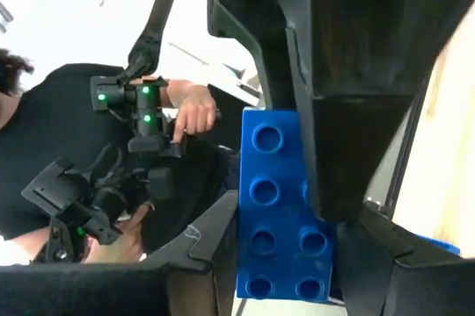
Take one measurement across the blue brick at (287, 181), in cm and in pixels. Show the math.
Actual size: about 6.2 cm
Opposite edges: (284, 298), (290, 112)
Size in the image = sqrt((290 - 284)^2 + (298 - 112)^2) = 186 px
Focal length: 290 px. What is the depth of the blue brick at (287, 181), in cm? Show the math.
Distance = focal length * actual size / size in the image = 290 * 6.2 / 186 = 9.7 cm
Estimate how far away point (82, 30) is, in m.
3.13
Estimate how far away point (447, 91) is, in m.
0.44
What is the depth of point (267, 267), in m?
0.09
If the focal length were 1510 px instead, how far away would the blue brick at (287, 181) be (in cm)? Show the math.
Distance = focal length * actual size / size in the image = 1510 * 6.2 / 186 = 50.3 cm
